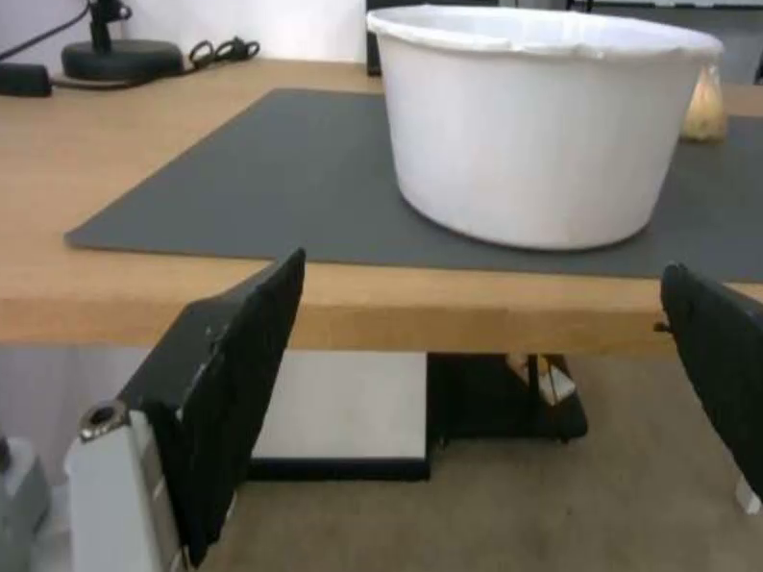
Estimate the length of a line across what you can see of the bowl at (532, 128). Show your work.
Actual size ≈ 18.2 cm
Edge pixels: (387, 119), (678, 138)
Size in pixels = √((678 − 387)² + (138 − 119)²) = 292 px
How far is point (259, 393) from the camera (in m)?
0.104
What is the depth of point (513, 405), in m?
1.317
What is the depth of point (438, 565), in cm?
102.9
